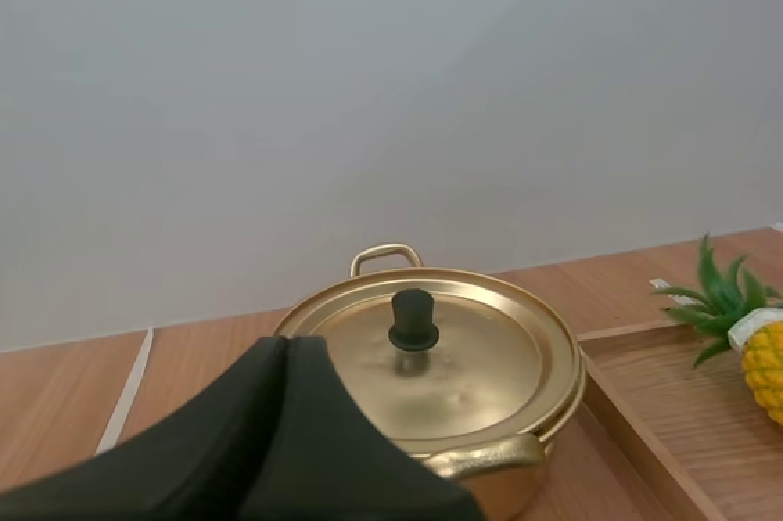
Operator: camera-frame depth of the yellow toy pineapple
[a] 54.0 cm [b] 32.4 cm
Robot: b
